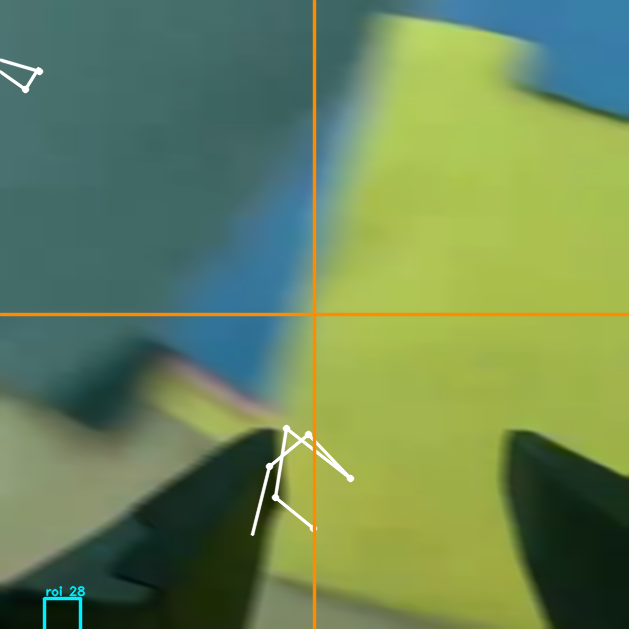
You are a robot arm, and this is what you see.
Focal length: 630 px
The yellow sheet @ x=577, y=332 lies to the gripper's right.
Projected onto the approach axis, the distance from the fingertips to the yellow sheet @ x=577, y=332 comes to 104 mm.
